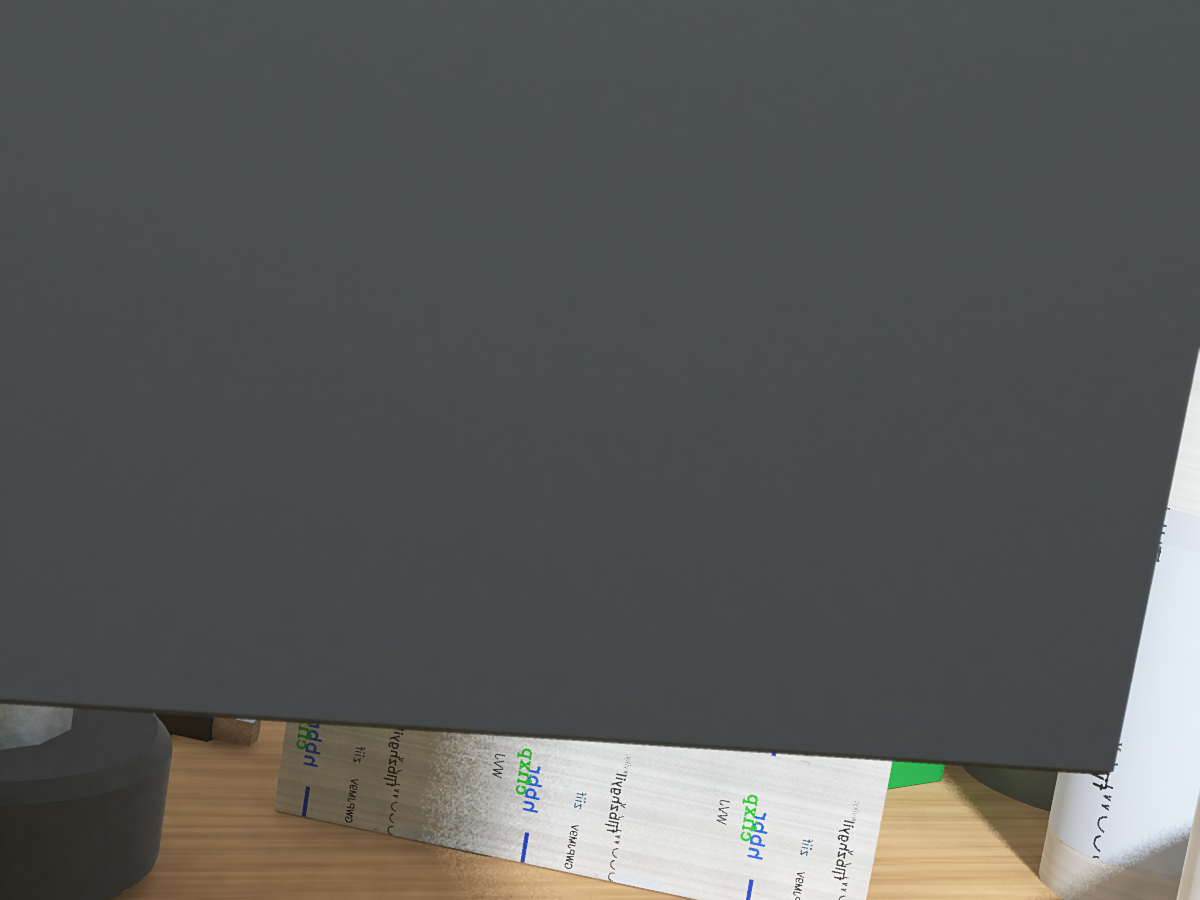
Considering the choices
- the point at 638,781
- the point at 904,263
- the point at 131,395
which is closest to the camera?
the point at 131,395

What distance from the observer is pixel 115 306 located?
0.336 metres

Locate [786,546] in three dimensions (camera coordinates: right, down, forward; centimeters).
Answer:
(2.7, 1.4, 37.1)

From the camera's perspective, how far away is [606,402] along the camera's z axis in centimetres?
35.8

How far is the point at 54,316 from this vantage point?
13.15 inches

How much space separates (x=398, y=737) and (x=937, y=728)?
312 mm

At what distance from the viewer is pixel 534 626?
14.27 inches

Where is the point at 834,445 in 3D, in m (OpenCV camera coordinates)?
(0.034, -0.001, 0.370)

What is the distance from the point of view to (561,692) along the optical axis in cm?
36.6

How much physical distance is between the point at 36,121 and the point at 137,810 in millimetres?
303

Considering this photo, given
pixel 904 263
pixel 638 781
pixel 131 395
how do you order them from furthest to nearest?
pixel 638 781
pixel 904 263
pixel 131 395

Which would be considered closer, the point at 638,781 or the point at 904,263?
the point at 904,263

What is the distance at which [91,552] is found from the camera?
34.2cm

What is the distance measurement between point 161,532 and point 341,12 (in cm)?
7.3

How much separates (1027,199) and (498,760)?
0.337 meters

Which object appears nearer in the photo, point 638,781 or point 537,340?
point 537,340

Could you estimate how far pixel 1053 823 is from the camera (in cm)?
73.0

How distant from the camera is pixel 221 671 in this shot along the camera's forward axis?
351mm

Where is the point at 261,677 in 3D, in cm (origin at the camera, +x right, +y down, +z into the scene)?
(-4.6, 3.1, 35.3)

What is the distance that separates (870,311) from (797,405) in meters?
0.017

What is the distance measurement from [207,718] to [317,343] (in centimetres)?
40.5

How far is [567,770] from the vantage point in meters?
0.671

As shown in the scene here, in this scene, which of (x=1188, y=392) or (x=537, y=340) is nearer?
(x=537, y=340)
